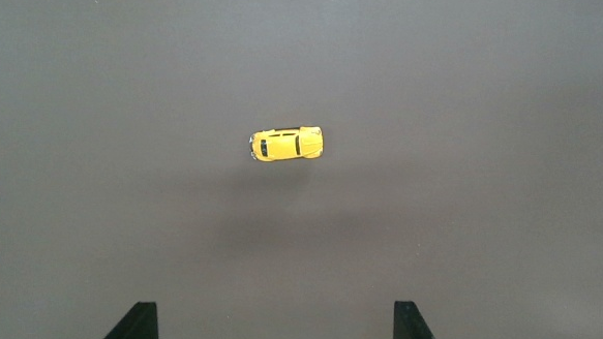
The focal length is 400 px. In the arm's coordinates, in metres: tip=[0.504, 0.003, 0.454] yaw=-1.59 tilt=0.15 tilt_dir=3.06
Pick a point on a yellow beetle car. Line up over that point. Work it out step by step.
Yellow beetle car: pixel (300, 142)
Going straight down, the gripper lands at: (297, 126)
Offset right in the image ~ 0.004 m
Offset up in the image ~ -0.018 m
Image right, in the arm's axes = (cos(yaw), sin(yaw)) = (cos(-1.59), sin(-1.59)) = (-0.019, -1.000)
Image up, in the arm's axes = (-sin(yaw), cos(yaw)) = (1.000, -0.019)
Move = offset right * image right + offset up * image up = 0.004 * (-0.019, -1.000) + (-0.018) * (1.000, -0.019) = (-0.018, -0.004) m
Goal = tip + move = (0.504, 0.003) + (-0.018, -0.004) = (0.486, -0.001) m
Distance to move = sqrt((-0.018)**2 + (-0.004)**2) = 0.018 m
Lined up to begin with (within 0.02 m)? 0.018 < 0.02, so yes
